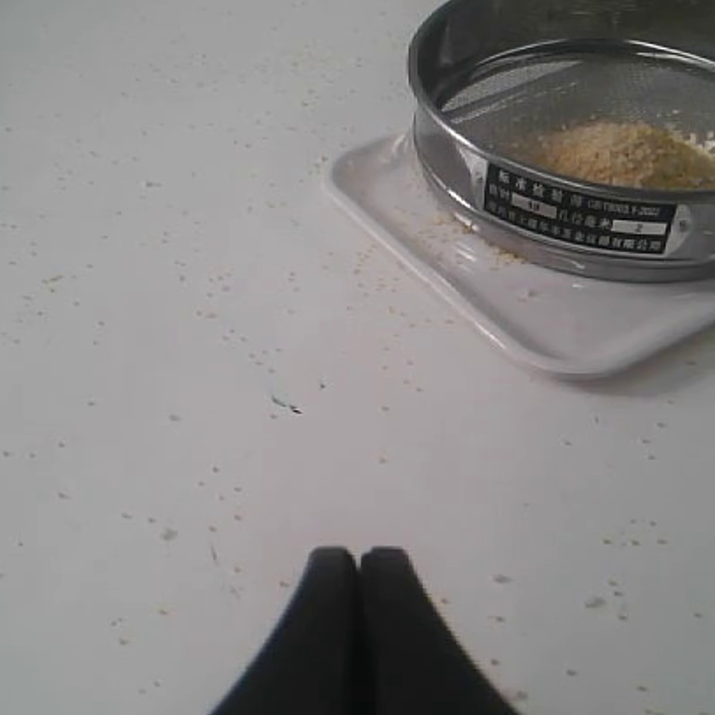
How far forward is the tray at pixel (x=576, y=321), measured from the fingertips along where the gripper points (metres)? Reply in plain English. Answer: The approach depth from the fingertips to the tray at pixel (x=576, y=321) is about 0.230 metres.
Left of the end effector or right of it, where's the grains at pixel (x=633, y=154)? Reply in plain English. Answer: The grains at pixel (x=633, y=154) lies to the gripper's right.
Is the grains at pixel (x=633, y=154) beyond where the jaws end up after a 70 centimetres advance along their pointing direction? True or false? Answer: False
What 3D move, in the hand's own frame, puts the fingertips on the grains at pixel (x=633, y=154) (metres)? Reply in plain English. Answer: Measured from the fingertips in the gripper frame, the grains at pixel (x=633, y=154) lies 0.123 metres to the right, 0.031 metres up and 0.285 metres forward.
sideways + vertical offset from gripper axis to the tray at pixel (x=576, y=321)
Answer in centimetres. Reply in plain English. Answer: To line the gripper up with the tray at pixel (x=576, y=321) in its own frame, it should move 9.1 centimetres to the right and 2.7 centimetres down.
